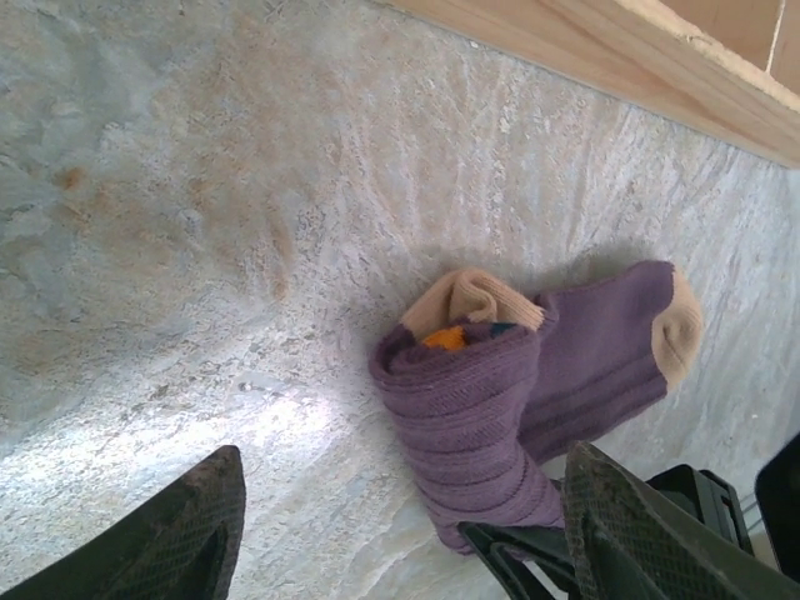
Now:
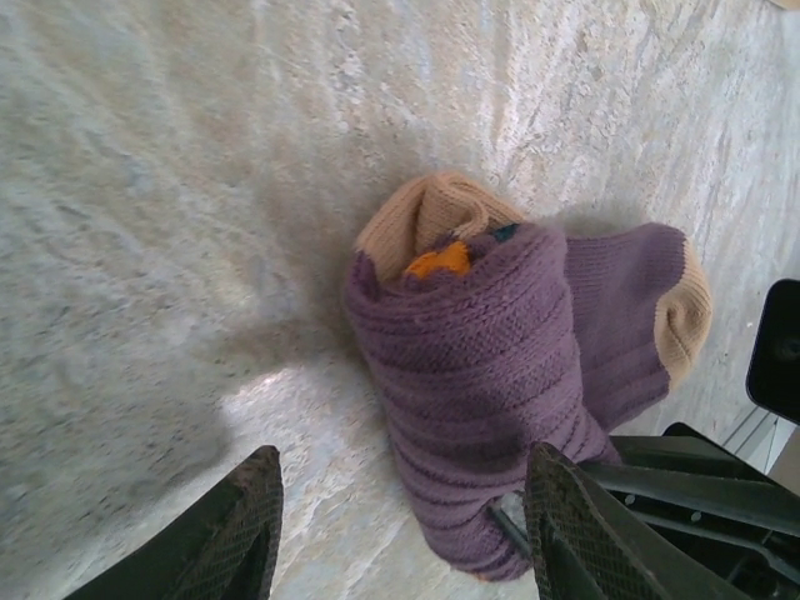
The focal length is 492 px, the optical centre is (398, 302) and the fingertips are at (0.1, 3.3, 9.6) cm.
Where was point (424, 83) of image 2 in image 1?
[533, 208]
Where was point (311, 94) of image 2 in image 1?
[476, 211]
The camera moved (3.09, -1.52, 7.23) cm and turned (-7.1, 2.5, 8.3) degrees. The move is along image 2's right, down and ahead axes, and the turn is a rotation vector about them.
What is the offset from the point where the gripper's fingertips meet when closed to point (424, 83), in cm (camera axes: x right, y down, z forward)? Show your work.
Same point in image 1: (533, 208)
Lens distortion: small
With the camera's turn undone = (533, 208) rotated by (7.1, -2.5, -8.3) degrees = (495, 127)
Shift in x = 495 - 424 = 71 px
Pixels from centre = 495 - 398 = 97 px
Depth = (focal length * move right - pixels from centre * move ahead) / shift = (492 * 3.09 - 97 * 7.23) / 71 = (1520.28 - 701.31) / 71 = 818.97 / 71 = 11.5 cm
Right of the camera = (x - centre x) * depth / focal length = (424 - 398) * 11.5 / 492 = 0.6 cm
Down from the camera = (y - centre y) * depth / focal length = (83 - 302) * 11.5 / 492 = -5.1 cm
Offset = (right, down, depth) - fingertips = (0.6, -5.1, 11.5) - (0.1, 3.3, 9.6) = (0.5, -8.4, 1.9) cm
Between the fingers? no
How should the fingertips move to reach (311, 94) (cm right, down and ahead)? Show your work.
Same point in image 1: (476, 211)
Lens distortion: small
With the camera's turn undone = (476, 211) rotated by (7.1, -2.5, -8.3) degrees = (438, 138)
Shift in x = 438 - 311 = 127 px
Pixels from centre = 438 - 398 = 40 px
Depth = (focal length * move right - pixels from centre * move ahead) / shift = (492 * 3.09 - 40 * 7.23) / 127 = (1520.28 - 289.2) / 127 = 1231.08 / 127 = 9.7 cm
Right of the camera = (x - centre x) * depth / focal length = (311 - 398) * 9.7 / 492 = -1.7 cm
Down from the camera = (y - centre y) * depth / focal length = (94 - 302) * 9.7 / 492 = -4.1 cm
Offset = (right, down, depth) - fingertips = (-1.7, -4.1, 9.7) - (0.1, 3.3, 9.6) = (-1.8, -7.4, 0.1) cm
Between the fingers? no
